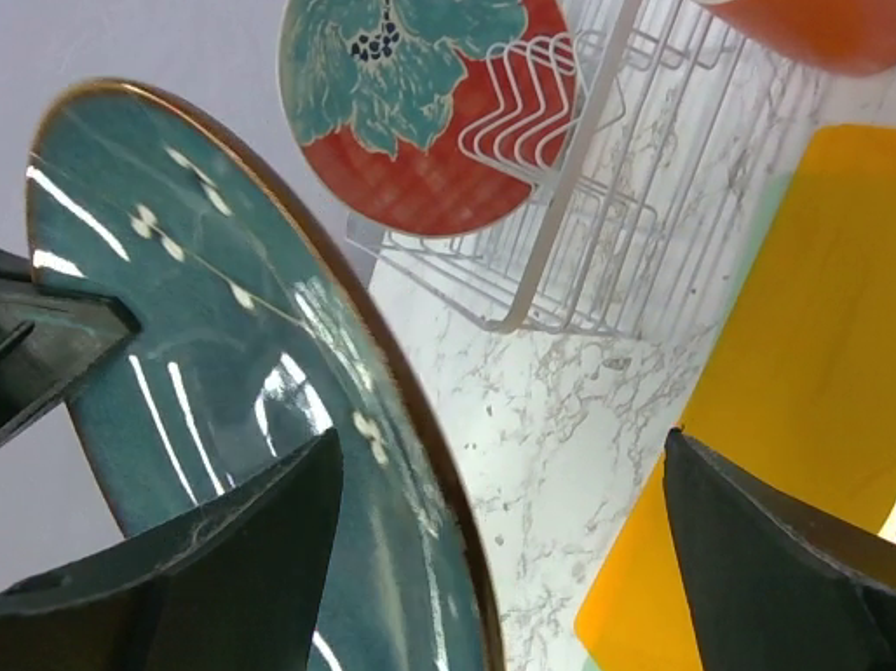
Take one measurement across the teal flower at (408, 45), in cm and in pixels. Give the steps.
True span ≈ 14.6 cm
Edge pixels: (283, 45), (492, 45)
Span in pixels = 492 - 283 = 209 px
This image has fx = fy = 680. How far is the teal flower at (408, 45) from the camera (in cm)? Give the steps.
Depth = focal length × true span / span in pixels = 680 × 14.6 / 209 = 47.5 cm
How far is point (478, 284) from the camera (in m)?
0.61
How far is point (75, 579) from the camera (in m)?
0.07
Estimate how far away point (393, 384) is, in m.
0.12
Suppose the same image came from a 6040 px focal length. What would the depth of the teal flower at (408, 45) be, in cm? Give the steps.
Depth = focal length × true span / span in pixels = 6040 × 14.6 / 209 = 421.9 cm
